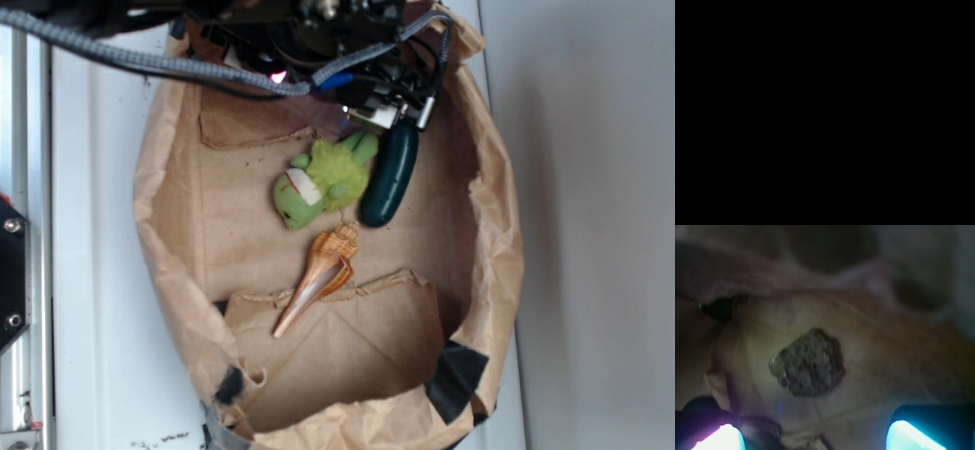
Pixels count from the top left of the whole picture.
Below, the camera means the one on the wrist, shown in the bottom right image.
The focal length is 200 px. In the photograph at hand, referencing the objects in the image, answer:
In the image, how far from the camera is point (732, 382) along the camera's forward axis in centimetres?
10.8

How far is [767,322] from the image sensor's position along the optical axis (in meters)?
0.116

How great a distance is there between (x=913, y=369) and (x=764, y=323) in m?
0.089

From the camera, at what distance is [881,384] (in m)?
0.118

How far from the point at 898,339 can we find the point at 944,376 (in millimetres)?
32

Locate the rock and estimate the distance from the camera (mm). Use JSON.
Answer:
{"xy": [809, 362], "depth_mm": 100}

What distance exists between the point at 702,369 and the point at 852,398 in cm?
9.0

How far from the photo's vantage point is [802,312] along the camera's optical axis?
11.6 centimetres

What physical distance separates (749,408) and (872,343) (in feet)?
0.261

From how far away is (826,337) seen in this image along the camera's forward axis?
0.107m

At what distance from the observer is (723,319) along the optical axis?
115 millimetres

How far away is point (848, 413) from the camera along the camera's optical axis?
113 mm

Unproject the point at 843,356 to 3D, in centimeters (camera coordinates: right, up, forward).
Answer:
(1.0, -1.1, 11.7)

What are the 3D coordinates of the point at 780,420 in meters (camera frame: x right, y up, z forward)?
(-0.025, -0.047, 0.109)

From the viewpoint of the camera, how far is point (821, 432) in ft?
0.359
